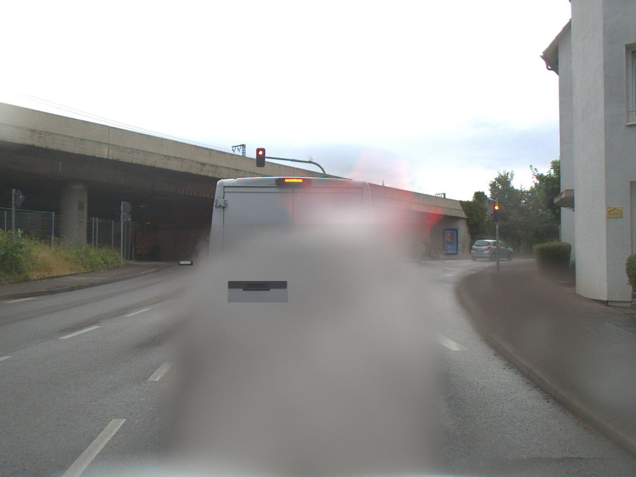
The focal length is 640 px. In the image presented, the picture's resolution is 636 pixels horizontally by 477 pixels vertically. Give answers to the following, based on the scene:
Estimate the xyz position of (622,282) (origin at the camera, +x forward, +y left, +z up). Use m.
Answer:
(13.40, -6.30, -0.86)

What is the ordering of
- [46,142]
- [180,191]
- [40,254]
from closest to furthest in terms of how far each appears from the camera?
[40,254]
[46,142]
[180,191]

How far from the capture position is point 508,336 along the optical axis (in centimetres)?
939

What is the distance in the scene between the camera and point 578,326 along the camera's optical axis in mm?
10339

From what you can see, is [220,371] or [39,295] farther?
[39,295]

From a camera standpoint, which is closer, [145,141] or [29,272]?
[29,272]

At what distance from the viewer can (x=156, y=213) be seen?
6052 cm

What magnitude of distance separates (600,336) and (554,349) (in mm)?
1377

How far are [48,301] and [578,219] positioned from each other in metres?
13.8

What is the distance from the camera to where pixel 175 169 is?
3936 cm

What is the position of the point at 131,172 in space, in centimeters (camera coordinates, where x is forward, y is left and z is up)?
(3982, 1162, 395)

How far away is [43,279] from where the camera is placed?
2230 centimetres

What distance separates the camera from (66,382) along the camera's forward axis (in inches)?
266

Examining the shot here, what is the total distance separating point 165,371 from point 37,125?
1122 inches

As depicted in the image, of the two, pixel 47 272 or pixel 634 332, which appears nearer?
pixel 634 332

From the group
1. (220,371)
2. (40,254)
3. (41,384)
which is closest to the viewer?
(41,384)

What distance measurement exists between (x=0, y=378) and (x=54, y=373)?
58cm

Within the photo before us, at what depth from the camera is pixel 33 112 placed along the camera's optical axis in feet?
105

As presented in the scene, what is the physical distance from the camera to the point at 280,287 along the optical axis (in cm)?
770

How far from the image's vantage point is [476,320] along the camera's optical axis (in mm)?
12154

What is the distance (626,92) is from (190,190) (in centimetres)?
3388

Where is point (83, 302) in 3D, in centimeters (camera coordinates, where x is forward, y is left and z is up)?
(1597, 586, -153)

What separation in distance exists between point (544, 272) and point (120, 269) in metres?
18.9
